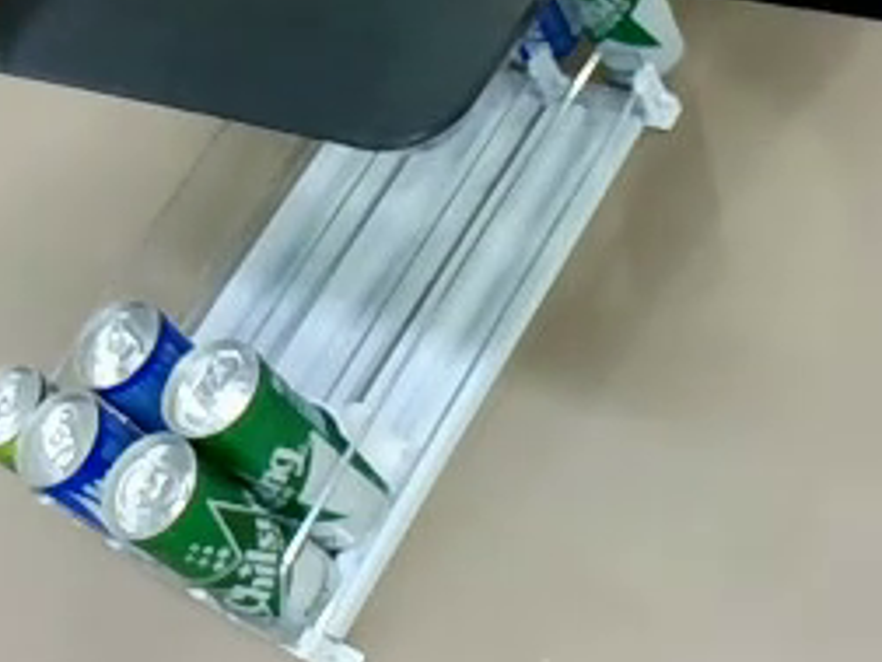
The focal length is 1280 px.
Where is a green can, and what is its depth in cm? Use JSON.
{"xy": [187, 516], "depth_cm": 53.8}
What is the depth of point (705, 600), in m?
0.58
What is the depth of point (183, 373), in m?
0.57
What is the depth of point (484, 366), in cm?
69.1
